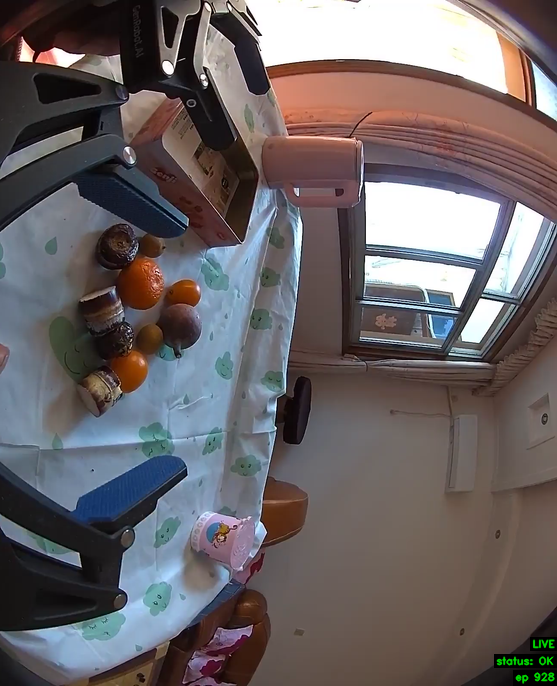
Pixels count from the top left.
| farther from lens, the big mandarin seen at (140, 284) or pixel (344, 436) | Pixel (344, 436). |
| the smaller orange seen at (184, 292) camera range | 27 cm. |
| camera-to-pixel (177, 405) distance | 31 cm. |
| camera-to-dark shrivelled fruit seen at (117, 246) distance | 18 cm. |
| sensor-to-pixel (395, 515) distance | 183 cm. |
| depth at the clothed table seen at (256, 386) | 49 cm. |
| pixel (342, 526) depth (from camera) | 192 cm. |
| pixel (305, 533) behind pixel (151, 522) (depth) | 171 cm. |
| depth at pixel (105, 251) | 17 cm. |
